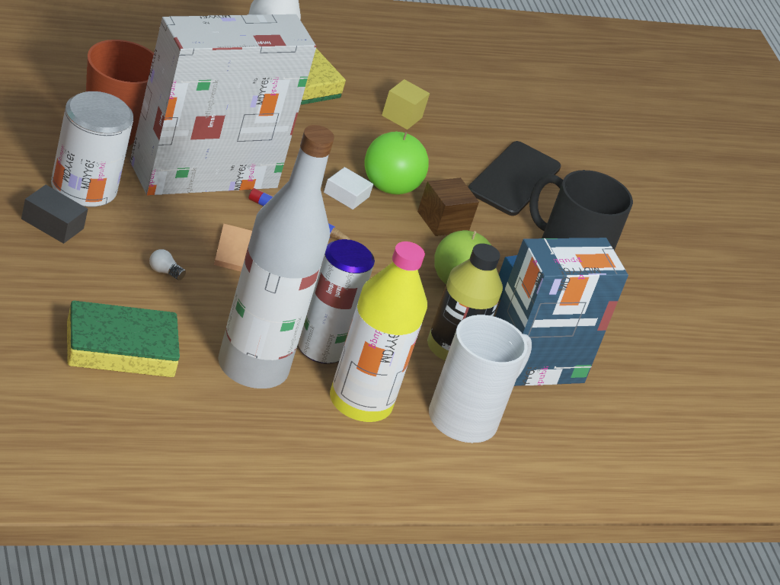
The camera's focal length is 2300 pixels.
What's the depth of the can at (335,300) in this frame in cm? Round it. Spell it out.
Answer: Two hundred thirty-eight centimetres.
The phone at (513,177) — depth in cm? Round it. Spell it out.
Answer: Two hundred seventy-seven centimetres.
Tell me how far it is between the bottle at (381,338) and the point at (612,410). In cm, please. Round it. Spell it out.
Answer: Thirty-two centimetres.
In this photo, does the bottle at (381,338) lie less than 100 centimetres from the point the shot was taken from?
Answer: No.
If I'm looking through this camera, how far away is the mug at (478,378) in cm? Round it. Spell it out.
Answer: Two hundred thirty-four centimetres.
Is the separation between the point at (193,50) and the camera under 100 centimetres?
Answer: No.
